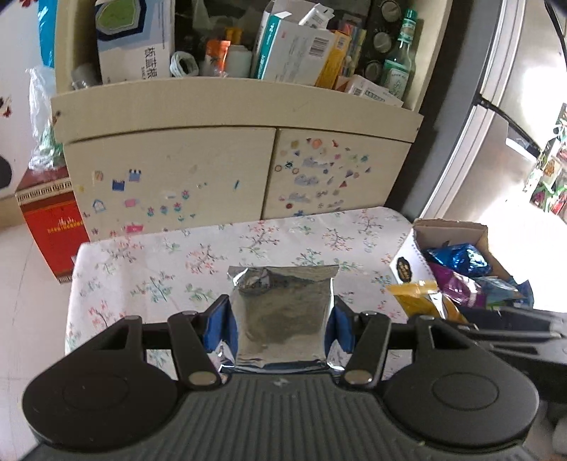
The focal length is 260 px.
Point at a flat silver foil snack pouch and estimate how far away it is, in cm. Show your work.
Location: (284, 312)
Edges: (234, 318), (329, 316)
Apparent size = √((329 − 234)² + (318 − 316)²) = 95 px
True size ≈ 4.4 cm
Depth = focal length × true size ÷ apparent size = 260 × 4.4 ÷ 95 = 12.0 cm
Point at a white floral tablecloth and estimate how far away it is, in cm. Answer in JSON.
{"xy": [177, 262], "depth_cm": 31.1}
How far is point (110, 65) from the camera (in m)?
0.195
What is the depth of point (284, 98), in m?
0.282
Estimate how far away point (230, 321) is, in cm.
11.8
